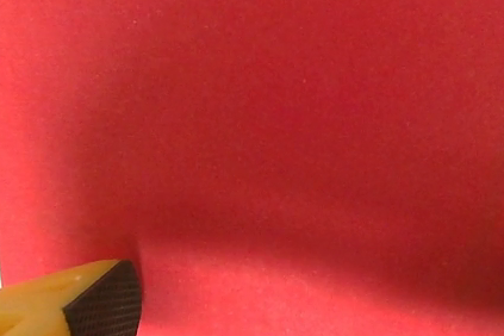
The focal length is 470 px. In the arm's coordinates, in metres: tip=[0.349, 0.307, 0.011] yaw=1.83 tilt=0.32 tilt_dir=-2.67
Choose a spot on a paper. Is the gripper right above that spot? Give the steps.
Paper: pixel (335, 128)
Where the gripper would land: (332, 282)
Offset right in the picture ≈ 0.001 m
Offset up in the picture ≈ 0.031 m
Picture right, in the arm's axes = (cos(yaw), sin(yaw)) = (cos(1.83), sin(1.83)) = (-0.256, 0.967)
Picture up, in the arm's axes = (-sin(yaw), cos(yaw)) = (-0.967, -0.256)
Move = offset right × picture right + offset up × picture up = 0.001 × (-0.256, 0.967) + 0.031 × (-0.967, -0.256) = (-0.030, -0.007) m
Goal = tip + move = (0.349, 0.307) + (-0.030, -0.007) = (0.319, 0.300) m
Distance to move = √((-0.030)² + (-0.007)²) = 0.031 m
Lined up (within 0.02 m)? 0.031 ≥ 0.02, so no
